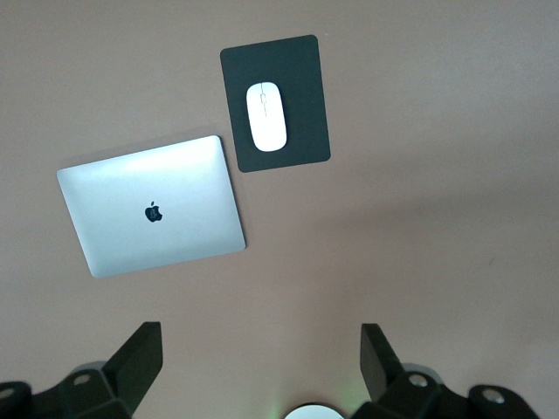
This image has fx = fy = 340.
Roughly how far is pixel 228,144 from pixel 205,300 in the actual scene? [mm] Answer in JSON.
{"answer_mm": 303}
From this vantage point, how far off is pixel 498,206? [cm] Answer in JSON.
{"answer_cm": 61.1}
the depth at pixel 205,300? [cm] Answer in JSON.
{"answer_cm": 65.9}
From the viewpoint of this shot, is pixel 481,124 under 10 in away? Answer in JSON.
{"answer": false}
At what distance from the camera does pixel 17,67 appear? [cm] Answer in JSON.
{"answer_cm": 57.2}
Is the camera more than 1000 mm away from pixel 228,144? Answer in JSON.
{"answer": false}
